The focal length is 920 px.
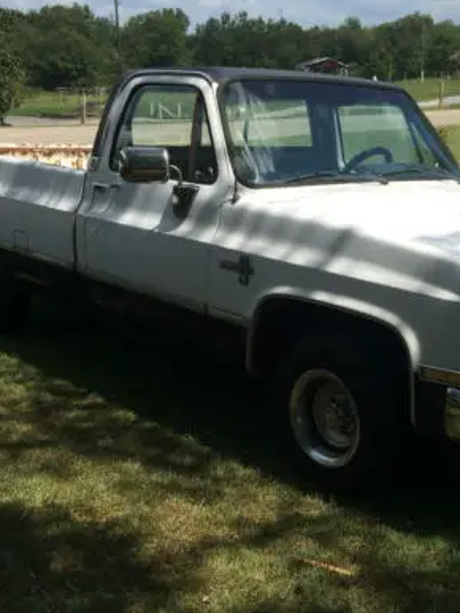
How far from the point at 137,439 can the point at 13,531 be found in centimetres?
109

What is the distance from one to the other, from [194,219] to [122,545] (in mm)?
1711

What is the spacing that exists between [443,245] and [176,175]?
1710 mm

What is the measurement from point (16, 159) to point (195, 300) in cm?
233

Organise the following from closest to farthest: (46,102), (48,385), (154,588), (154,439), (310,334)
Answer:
(154,588)
(310,334)
(154,439)
(48,385)
(46,102)

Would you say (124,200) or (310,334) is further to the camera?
(124,200)

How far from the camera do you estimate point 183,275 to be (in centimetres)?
475

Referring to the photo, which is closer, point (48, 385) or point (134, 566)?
point (134, 566)

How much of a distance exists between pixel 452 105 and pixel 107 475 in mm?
52227

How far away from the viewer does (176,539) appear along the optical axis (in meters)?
3.82

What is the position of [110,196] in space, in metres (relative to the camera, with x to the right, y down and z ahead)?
(-0.69, -0.63, 5.36)

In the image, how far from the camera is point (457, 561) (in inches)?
142

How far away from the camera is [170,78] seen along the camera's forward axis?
5127 millimetres

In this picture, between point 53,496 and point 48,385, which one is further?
point 48,385

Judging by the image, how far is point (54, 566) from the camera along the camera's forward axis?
3629mm

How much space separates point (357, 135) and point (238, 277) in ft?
4.23

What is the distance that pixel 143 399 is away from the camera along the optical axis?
5497 millimetres

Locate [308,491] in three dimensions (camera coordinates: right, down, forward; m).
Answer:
(0.36, 0.85, 4.22)

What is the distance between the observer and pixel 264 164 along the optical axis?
4.62 meters

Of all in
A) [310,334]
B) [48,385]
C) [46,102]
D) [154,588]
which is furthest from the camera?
[46,102]

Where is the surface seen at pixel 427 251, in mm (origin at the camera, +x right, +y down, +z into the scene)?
(775, -215, 3577)

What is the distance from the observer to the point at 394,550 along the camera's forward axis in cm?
370

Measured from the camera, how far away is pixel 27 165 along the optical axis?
242 inches
